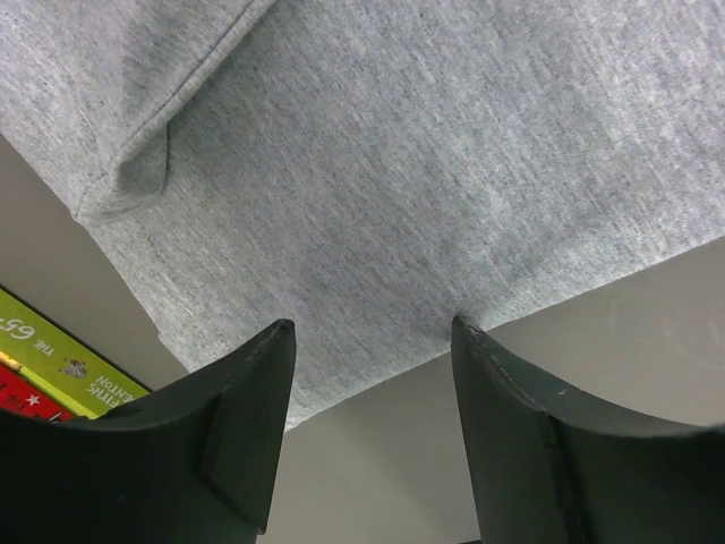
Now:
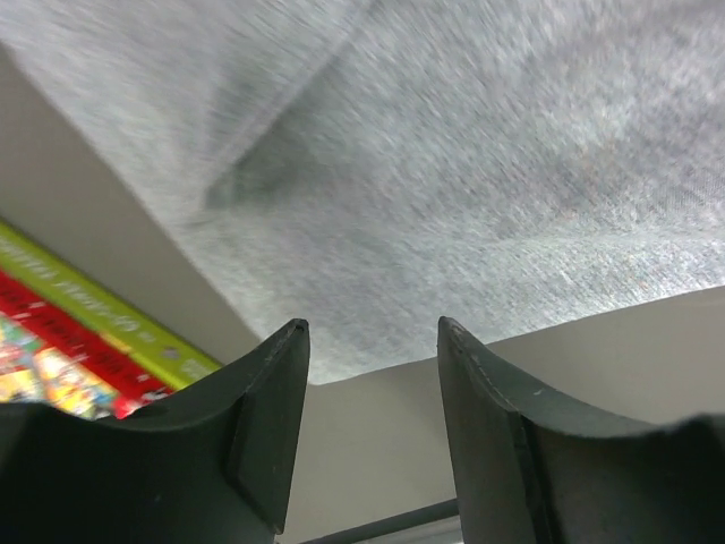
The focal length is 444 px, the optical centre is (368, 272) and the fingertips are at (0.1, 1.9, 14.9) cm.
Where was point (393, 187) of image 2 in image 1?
[366, 181]
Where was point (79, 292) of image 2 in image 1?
out of view
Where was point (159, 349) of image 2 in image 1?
[60, 364]
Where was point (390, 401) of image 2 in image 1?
[346, 443]
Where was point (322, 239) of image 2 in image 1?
[270, 246]
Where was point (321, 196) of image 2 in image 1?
[276, 188]
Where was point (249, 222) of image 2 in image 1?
[180, 215]
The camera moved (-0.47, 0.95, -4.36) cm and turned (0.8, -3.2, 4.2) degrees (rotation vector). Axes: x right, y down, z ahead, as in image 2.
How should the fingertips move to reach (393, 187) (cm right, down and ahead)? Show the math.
Match in image 1: (366, 181)
Lens distortion: small
Without the rotation = (366, 181) rotated by (-0.8, 3.2, -4.2) degrees = (384, 187)
Parallax in x = 384 - 393 = -9 px, too small to triangulate
Depth ~ 17.7 cm
Right of the camera = (x - centre x) * depth / focal length = (393 - 368) * 17.7 / 444 = 1.0 cm
Down from the camera = (y - centre y) * depth / focal length = (187 - 272) * 17.7 / 444 = -3.4 cm
From the fingertips = (right, down, depth) - fingertips = (1.0, -3.4, 17.7) - (0.1, 1.9, 14.9) = (0.9, -5.3, 2.8) cm
Between the fingers? no
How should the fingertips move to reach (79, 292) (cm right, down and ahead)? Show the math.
Match in image 1: out of view, so can't triangulate
Depth ~ 22.8 cm
Right of the camera ~ -15.0 cm
Down from the camera ~ 1.1 cm
From the fingertips = (right, down, depth) - fingertips = (-15.0, 1.1, 22.8) - (0.1, 1.9, 14.9) = (-15.1, -0.8, 7.9) cm
Between the fingers? no
